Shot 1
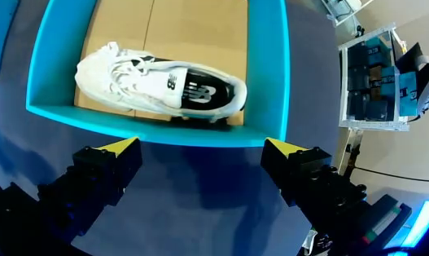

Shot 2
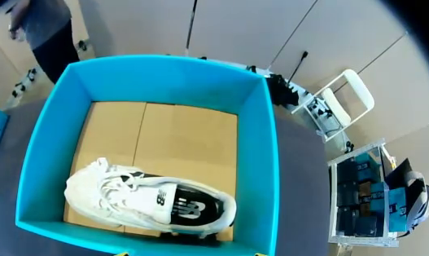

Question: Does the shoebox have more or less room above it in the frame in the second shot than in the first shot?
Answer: more

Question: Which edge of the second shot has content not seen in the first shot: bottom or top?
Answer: top

